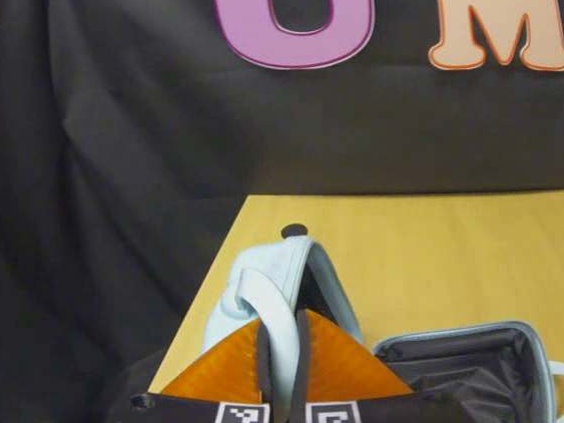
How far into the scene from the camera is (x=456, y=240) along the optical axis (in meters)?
0.540

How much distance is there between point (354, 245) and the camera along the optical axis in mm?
584

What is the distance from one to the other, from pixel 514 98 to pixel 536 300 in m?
0.435

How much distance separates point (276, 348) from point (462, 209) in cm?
61.8

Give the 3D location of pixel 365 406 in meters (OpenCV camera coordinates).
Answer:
(0.021, 0.059, 0.067)

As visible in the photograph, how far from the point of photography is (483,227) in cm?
54.9

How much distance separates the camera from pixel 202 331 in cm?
46.9

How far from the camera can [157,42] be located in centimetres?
49.8

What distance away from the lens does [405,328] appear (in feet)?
1.392

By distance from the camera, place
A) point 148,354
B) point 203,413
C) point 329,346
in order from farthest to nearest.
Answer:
point 148,354 > point 329,346 > point 203,413

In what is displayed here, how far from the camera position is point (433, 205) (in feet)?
2.068

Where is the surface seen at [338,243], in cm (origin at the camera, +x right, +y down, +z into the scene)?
(10.5, 6.9, 59.6)

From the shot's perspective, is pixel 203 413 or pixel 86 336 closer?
pixel 203 413

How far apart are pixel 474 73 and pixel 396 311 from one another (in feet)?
1.614

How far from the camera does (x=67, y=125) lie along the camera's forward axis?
23.32 inches

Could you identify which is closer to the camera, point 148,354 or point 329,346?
point 329,346

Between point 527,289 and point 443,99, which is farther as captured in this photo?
point 443,99

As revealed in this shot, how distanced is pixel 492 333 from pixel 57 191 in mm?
862

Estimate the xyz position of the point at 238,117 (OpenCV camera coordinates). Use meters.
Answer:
(-0.087, -0.209, 0.605)

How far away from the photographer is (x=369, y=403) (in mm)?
68

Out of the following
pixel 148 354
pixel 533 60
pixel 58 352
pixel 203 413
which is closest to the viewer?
pixel 203 413

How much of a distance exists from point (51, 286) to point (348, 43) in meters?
0.855

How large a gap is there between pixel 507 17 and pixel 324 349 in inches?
25.14
